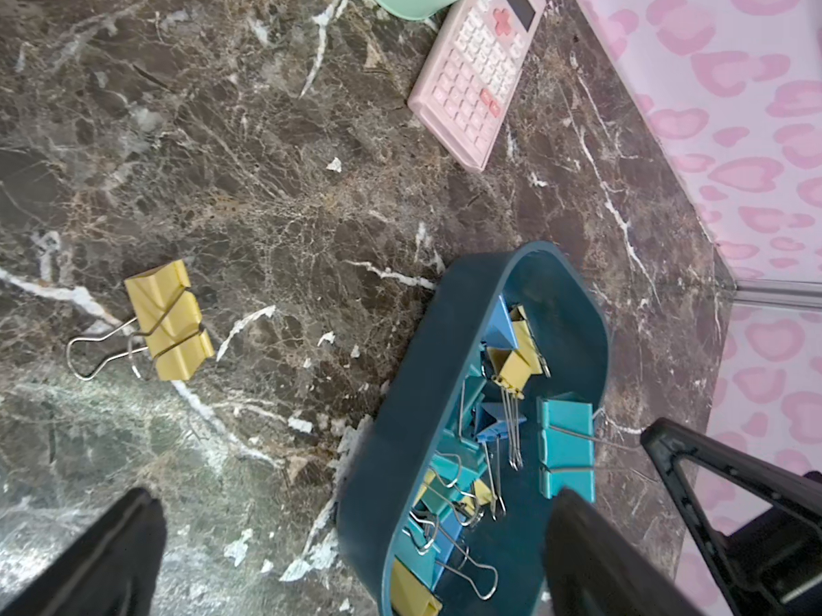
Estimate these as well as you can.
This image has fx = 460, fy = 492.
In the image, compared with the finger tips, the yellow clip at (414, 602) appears lower.
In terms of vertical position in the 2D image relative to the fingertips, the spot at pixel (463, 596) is further down.
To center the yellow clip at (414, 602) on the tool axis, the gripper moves 3.7 cm right and 20.4 cm down.
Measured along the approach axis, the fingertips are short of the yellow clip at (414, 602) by 9.1 cm.
